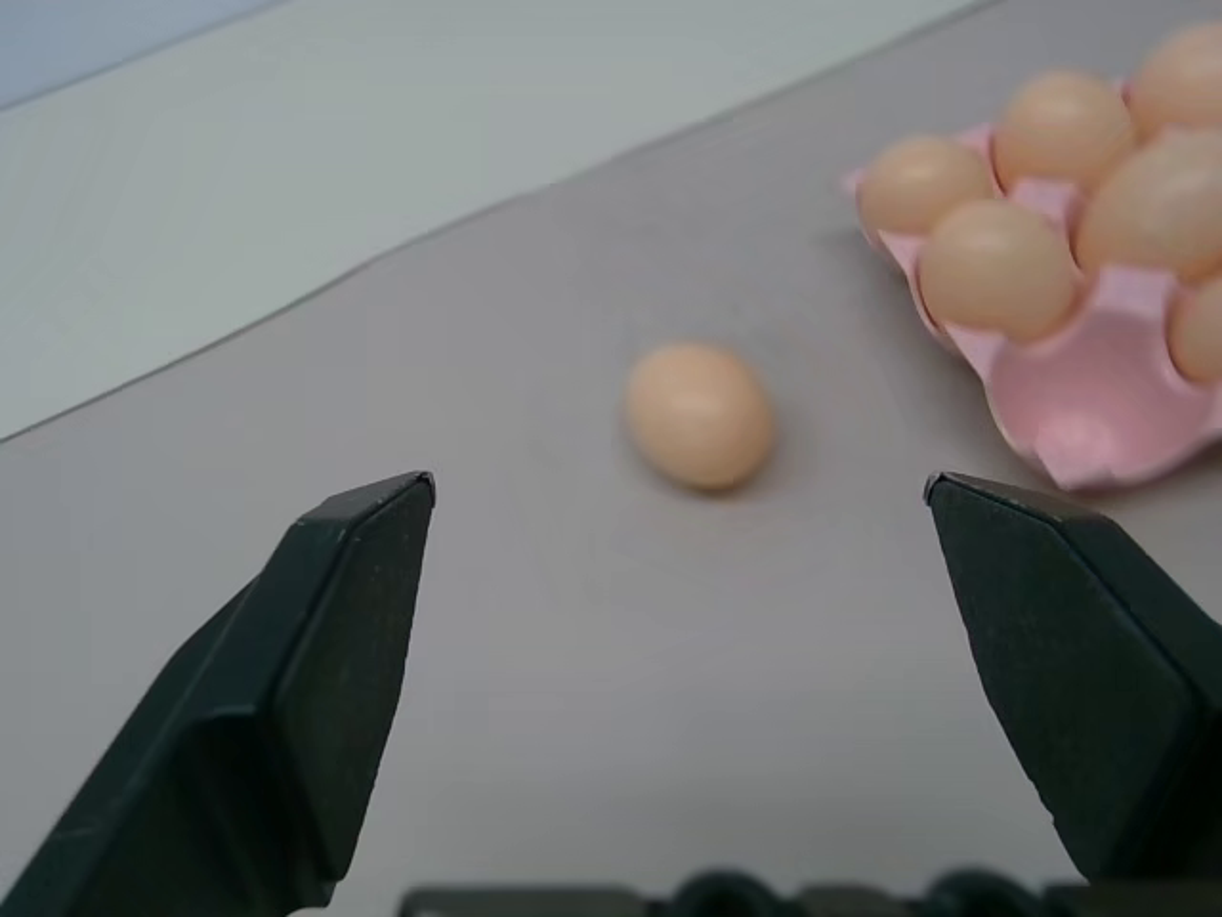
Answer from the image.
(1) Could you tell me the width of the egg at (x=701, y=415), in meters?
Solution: approx. 0.042 meters
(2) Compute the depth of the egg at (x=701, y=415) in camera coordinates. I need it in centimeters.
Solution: approx. 20.6 centimeters
